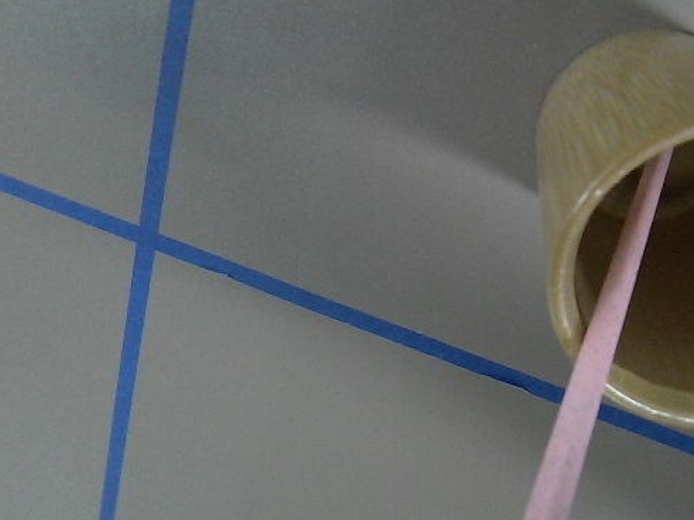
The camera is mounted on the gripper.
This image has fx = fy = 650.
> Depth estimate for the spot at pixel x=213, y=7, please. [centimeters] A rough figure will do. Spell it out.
twenty-seven centimetres
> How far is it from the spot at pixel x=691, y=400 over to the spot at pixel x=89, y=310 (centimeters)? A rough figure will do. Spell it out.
thirty centimetres
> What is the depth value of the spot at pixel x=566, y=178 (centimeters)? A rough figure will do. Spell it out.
sixteen centimetres
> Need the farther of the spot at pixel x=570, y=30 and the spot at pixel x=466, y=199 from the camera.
the spot at pixel x=466, y=199
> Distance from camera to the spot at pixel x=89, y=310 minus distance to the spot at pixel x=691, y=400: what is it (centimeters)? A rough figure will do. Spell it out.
twenty centimetres
